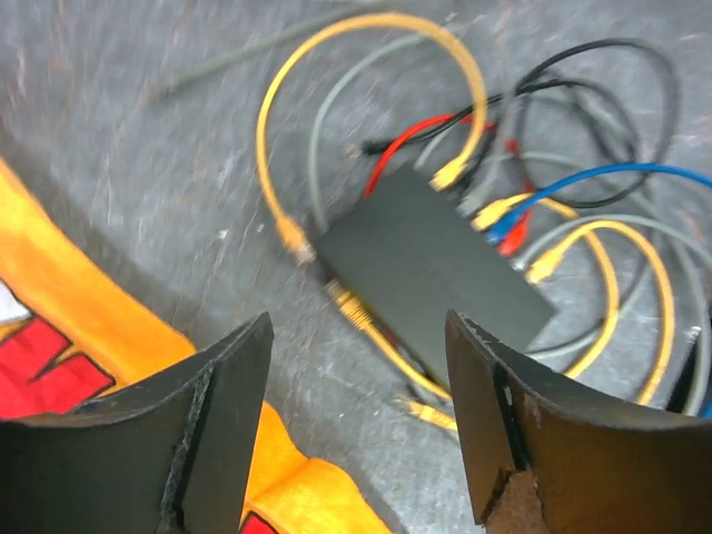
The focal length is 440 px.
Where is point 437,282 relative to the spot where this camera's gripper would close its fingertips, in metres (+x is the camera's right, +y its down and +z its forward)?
(0.055, -0.009, 0.161)

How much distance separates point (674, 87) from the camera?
409 millimetres

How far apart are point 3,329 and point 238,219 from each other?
168 millimetres

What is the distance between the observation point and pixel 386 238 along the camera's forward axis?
31.4 centimetres

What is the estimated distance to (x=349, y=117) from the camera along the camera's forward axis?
0.370m

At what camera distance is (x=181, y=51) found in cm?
36.4

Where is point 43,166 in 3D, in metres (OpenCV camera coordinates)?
(-0.247, -0.080, 0.335)

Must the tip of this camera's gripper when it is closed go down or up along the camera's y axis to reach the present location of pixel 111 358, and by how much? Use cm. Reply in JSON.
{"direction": "down", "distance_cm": 2.9}

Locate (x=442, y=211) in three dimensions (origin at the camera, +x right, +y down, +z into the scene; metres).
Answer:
(0.059, -0.042, 0.322)

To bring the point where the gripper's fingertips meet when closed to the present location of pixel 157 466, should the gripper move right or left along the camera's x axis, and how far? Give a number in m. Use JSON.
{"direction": "left", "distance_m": 0.030}

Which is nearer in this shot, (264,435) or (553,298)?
(264,435)

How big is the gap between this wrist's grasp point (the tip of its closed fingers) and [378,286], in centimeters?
15.6

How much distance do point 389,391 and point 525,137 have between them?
248mm

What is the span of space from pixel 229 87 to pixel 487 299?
0.271 m

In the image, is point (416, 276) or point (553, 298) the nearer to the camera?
point (416, 276)

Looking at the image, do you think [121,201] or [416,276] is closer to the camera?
[416,276]

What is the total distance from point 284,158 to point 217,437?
0.964 ft

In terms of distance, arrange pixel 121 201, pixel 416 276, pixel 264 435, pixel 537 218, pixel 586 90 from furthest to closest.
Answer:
pixel 586 90 > pixel 537 218 > pixel 121 201 > pixel 416 276 > pixel 264 435

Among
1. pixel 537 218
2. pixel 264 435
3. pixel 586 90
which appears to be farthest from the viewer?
pixel 586 90

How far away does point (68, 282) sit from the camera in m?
0.256

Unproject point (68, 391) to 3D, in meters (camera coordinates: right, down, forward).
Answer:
(-0.141, 0.059, 0.207)

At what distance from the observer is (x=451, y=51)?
1.285ft

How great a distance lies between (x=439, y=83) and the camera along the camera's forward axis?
384 millimetres

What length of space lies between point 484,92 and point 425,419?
284 mm

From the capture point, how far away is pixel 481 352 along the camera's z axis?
11.1 cm

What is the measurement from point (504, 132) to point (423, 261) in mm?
138

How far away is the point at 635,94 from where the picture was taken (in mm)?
403
